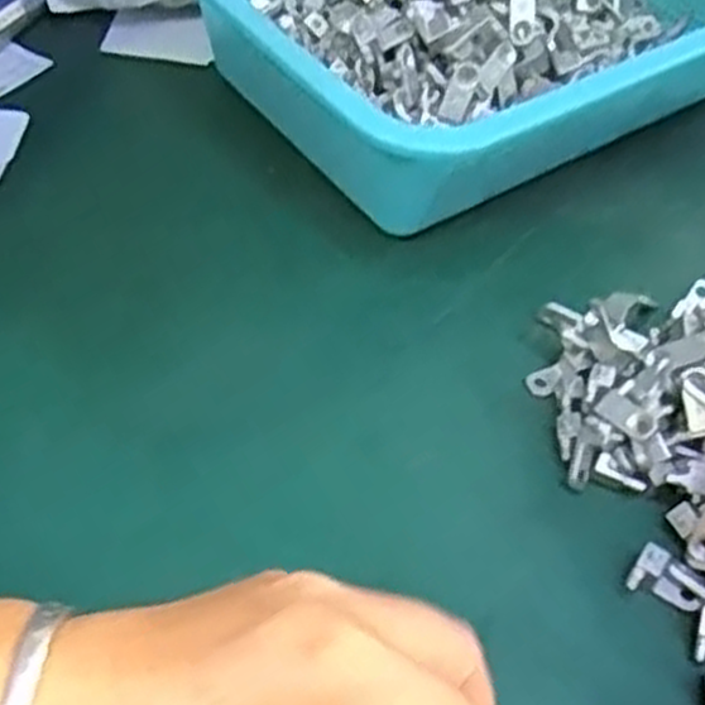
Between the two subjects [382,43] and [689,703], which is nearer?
[689,703]

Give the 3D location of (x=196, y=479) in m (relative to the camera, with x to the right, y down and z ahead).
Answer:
(-0.052, 0.043, 0.323)

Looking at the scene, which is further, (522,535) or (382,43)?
(382,43)

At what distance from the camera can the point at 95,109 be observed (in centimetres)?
45.7

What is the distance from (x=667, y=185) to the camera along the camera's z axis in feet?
1.483

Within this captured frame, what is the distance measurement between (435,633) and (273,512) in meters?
0.088

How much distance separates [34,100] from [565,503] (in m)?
0.302

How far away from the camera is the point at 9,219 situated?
1.290 feet

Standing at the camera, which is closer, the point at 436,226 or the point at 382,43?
the point at 382,43

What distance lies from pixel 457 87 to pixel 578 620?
0.194 m

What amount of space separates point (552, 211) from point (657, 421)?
0.424ft

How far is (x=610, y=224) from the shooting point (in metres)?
0.435

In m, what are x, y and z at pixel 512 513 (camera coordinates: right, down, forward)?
(0.053, 0.054, 0.335)

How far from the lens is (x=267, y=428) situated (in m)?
0.342

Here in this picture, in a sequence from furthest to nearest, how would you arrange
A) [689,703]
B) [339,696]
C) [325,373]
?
[325,373] > [689,703] > [339,696]

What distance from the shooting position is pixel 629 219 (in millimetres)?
439

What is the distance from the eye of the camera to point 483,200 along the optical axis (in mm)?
420

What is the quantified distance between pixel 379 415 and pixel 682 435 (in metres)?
0.101

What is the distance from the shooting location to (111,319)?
360 mm

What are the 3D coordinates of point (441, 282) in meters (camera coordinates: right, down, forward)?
(0.034, -0.027, 0.399)

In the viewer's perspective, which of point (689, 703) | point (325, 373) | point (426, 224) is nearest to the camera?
point (689, 703)

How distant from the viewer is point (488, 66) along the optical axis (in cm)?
37.9

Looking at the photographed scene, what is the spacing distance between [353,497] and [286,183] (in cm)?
15.7
